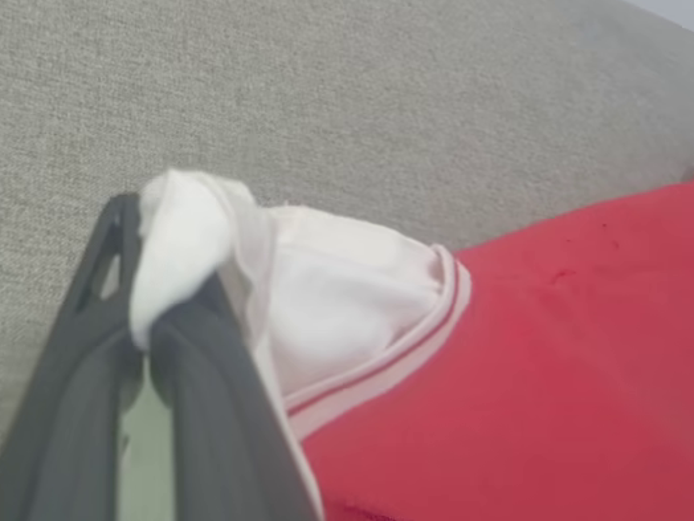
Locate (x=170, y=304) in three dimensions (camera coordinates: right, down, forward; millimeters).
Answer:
(-21, 6, 79)

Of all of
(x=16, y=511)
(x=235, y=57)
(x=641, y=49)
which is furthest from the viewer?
(x=641, y=49)

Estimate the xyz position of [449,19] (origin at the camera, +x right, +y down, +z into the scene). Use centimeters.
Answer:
(5.2, -12.2, 34.0)

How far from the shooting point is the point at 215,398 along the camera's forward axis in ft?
0.229

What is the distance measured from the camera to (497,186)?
280 millimetres

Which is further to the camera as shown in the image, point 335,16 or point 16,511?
point 335,16

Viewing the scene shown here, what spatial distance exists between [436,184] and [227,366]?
19.5cm

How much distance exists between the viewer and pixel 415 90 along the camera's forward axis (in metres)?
0.285

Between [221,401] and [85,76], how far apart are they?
15.7cm

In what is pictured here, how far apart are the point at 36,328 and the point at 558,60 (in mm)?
320

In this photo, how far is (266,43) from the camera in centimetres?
24.9

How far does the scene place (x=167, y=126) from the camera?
199 millimetres

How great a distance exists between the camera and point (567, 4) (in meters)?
0.437

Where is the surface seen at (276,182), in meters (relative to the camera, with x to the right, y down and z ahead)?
(-0.023, -0.025, 0.214)

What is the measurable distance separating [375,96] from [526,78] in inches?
4.30

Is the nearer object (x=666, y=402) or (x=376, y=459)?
(x=376, y=459)

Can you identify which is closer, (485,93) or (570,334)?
(570,334)

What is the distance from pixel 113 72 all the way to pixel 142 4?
0.041 m

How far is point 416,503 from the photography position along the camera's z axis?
0.602 ft

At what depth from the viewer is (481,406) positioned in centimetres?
21.1

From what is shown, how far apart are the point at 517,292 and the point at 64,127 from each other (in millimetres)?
158

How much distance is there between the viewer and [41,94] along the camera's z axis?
0.178m

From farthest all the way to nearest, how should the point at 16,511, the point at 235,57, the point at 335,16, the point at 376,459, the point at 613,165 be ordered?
1. the point at 613,165
2. the point at 335,16
3. the point at 235,57
4. the point at 376,459
5. the point at 16,511
